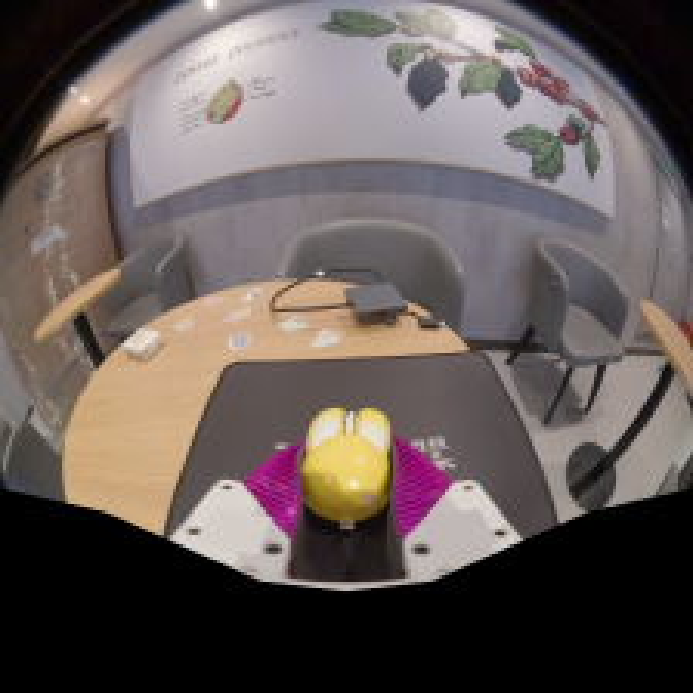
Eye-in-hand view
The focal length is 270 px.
The extra depth of the point at <524, 286> over the point at <453, 462> is 106.7 cm.
Along the camera's viewing axis, the point at <462, 134> is 82.8 cm out.
The camera is separated from the point at <477, 168> by 92.5 cm.
The depth of the point at <487, 477> is 16.9 cm.
The picture puts the point at <527, 295> at a depth of 128.0 cm.
The depth at the point at <211, 289> is 153.2 cm.
